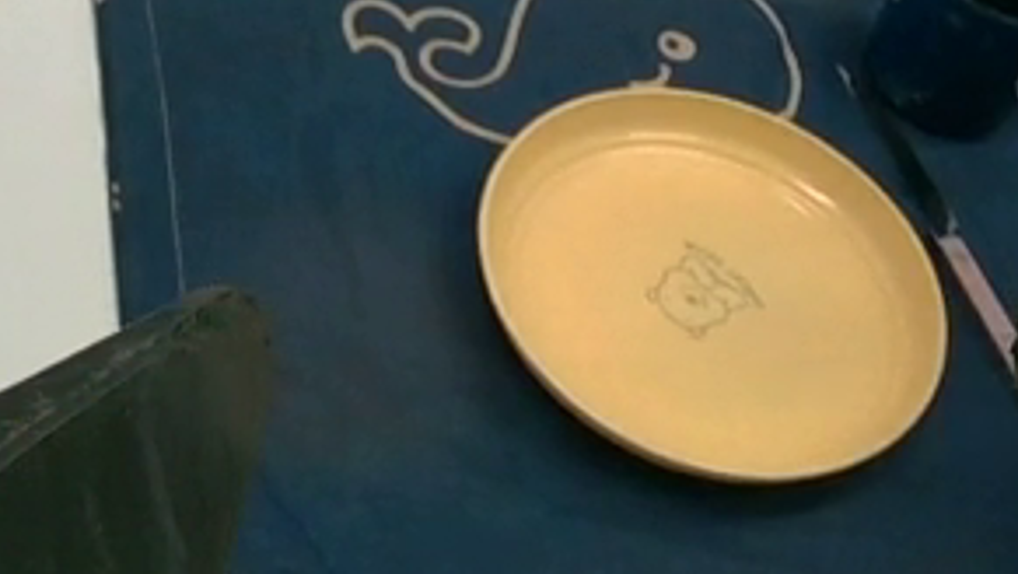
[request] Please report the distance between the lens and the plate. Measure in cm. Answer in JSON.
[reply] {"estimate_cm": 57.5}
[request] The plate width, in cm? Answer in JSON.
[reply] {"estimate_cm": 19.7}
[request] Which is the more distant of the placemat and the utensil at pixel (921, 187)? Answer in JSON.
[reply] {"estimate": "utensil"}
